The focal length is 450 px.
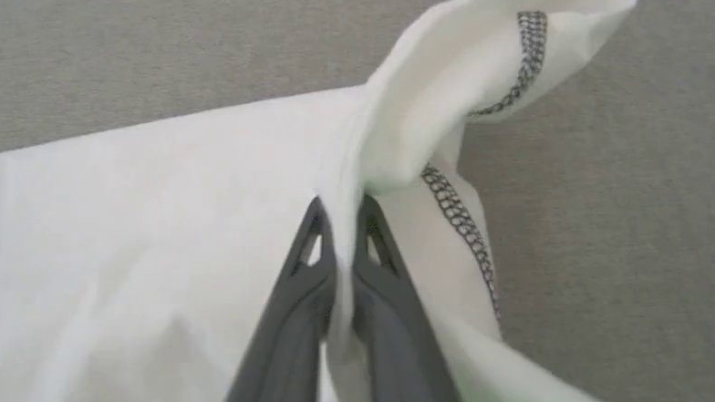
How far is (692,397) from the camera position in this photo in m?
0.162

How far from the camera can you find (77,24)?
0.253 meters

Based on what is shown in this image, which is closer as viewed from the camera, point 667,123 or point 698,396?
point 698,396

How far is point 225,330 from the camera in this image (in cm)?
17.6

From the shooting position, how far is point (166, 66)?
0.760 feet

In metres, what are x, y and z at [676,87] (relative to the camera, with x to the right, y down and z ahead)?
(0.146, -0.052, 0.203)

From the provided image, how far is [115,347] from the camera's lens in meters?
0.177

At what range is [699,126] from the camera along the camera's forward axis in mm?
195

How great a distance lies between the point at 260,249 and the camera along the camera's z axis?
0.186 m

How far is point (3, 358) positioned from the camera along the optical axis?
18.0cm

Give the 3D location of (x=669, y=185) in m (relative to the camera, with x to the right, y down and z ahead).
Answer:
(0.128, -0.006, 0.187)

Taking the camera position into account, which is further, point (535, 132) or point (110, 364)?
point (535, 132)

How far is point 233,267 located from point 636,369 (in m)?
0.153

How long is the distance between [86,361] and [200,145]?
0.098m

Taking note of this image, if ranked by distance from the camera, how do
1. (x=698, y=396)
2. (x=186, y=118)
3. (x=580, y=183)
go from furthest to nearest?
1. (x=186, y=118)
2. (x=580, y=183)
3. (x=698, y=396)

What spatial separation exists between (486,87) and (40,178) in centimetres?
20.8

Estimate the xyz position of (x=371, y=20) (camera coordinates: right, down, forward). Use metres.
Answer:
(0.007, -0.096, 0.231)

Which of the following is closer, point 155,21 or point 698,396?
point 698,396

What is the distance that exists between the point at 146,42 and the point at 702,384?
0.293m

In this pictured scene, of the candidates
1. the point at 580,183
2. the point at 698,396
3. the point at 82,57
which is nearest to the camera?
the point at 698,396

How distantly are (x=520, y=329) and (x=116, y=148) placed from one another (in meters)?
0.195

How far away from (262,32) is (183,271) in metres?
0.131

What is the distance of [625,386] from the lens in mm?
165
